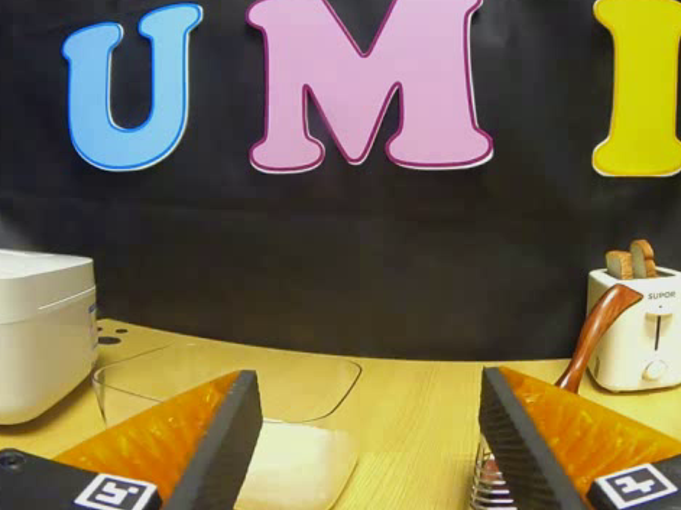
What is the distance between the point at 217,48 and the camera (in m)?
0.644

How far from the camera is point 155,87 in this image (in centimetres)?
67.6

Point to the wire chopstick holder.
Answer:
[489, 500]

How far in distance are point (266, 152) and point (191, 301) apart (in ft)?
1.146

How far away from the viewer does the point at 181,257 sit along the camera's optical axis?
2.574 ft

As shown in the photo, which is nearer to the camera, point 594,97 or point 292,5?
point 594,97

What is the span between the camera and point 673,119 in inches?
20.39

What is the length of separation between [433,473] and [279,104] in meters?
0.578

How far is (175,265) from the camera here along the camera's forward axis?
79.3 centimetres

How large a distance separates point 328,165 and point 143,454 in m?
0.606

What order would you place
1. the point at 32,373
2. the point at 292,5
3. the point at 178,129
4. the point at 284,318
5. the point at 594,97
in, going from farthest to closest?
the point at 284,318 → the point at 178,129 → the point at 292,5 → the point at 594,97 → the point at 32,373

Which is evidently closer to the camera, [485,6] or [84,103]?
[485,6]

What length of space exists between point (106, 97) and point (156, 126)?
0.129 metres

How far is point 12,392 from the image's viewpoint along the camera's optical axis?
32.6 centimetres

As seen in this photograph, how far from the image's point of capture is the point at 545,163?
59.8 centimetres

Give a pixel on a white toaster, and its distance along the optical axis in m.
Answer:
(645, 327), 0.463 m

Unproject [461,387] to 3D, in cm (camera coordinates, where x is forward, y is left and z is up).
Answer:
(60.5, -16.5, -21.6)

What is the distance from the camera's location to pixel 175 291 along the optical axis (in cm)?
81.4

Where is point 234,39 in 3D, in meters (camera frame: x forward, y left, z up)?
(0.635, 0.173, 0.378)
